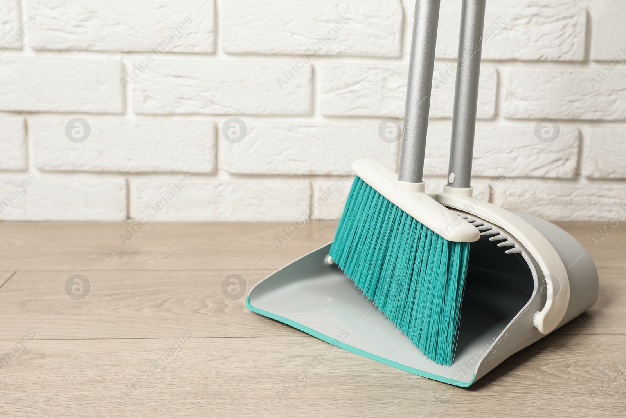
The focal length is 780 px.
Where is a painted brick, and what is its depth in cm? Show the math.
Location: (126, 145)
Edge pixels: (33, 145), (214, 147)
Size in the image = √((214 - 33)² + (147 - 145)²) = 181 px
Actual size ≈ 24.7 cm
Distance from the camera = focal length · actual size / size in the image = 780 · 24.7 / 181 = 106.4 cm
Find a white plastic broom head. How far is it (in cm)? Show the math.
Location: (416, 202)
Edge pixels: (354, 162), (477, 240)
Size in the image = √((477 - 354)² + (240 - 162)²) = 146 px
Actual size ≈ 13.1 cm
Distance from the camera = focal length · actual size / size in the image = 780 · 13.1 / 146 = 70.0 cm
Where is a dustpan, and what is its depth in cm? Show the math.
Location: (480, 314)
Edge pixels: (250, 309), (595, 289)
Size in the image = √((595 - 250)² + (309 - 289)²) = 346 px
Actual size ≈ 32.6 cm
Distance from the camera = focal length · actual size / size in the image = 780 · 32.6 / 346 = 73.5 cm
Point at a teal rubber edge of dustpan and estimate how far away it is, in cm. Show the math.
Location: (357, 350)
Edge pixels: (246, 305), (468, 386)
Size in the image = √((468 - 246)² + (386 - 305)²) = 236 px
Actual size ≈ 20.9 cm
Distance from the camera = focal length · actual size / size in the image = 780 · 20.9 / 236 = 69.1 cm
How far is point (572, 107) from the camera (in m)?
1.075
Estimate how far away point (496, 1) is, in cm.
103.6
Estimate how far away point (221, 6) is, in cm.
102.8
